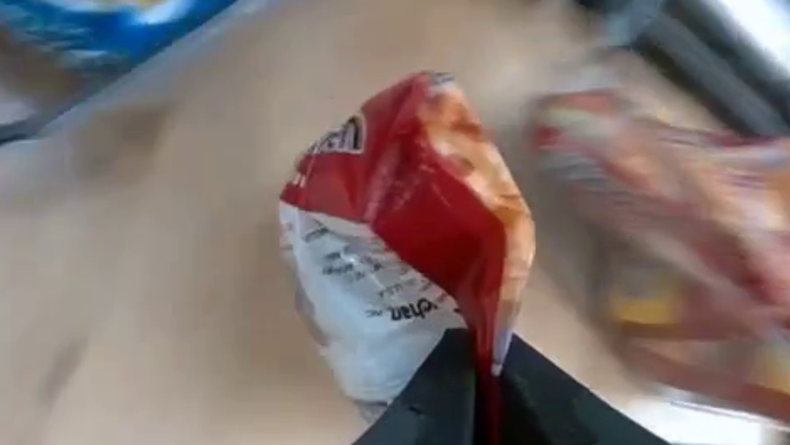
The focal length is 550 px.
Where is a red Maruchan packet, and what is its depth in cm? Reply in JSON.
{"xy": [741, 278], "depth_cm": 26.1}
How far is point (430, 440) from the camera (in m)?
0.064
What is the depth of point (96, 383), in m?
0.175
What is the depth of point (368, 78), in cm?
24.3
